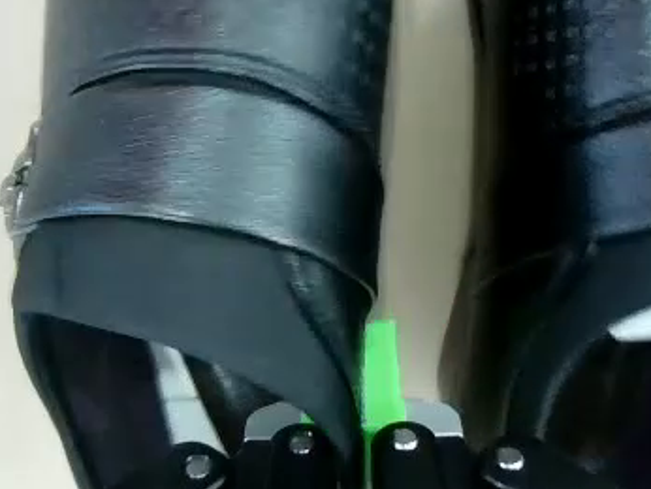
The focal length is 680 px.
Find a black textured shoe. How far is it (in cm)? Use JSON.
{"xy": [196, 204], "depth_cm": 9.9}
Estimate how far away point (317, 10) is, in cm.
11.4
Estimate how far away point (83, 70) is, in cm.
11.0
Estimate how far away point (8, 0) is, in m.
0.176
